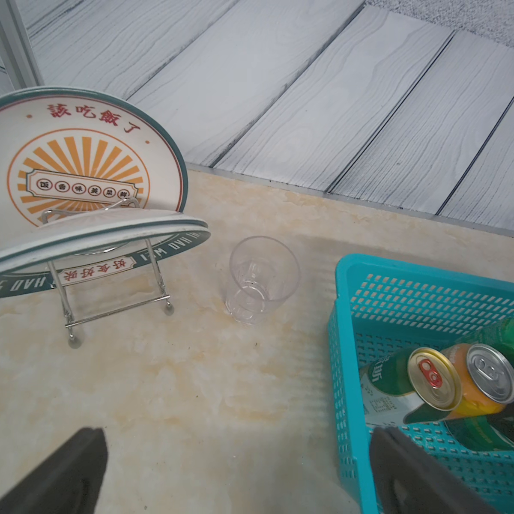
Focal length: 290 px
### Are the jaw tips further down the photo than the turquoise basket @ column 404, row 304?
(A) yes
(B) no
A

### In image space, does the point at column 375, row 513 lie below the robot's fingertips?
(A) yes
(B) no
A

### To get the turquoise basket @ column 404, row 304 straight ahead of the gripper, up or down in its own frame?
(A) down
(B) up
A

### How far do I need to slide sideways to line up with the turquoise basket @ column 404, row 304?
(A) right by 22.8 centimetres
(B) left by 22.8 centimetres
A

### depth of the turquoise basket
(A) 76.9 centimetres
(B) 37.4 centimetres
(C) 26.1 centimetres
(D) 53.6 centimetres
B

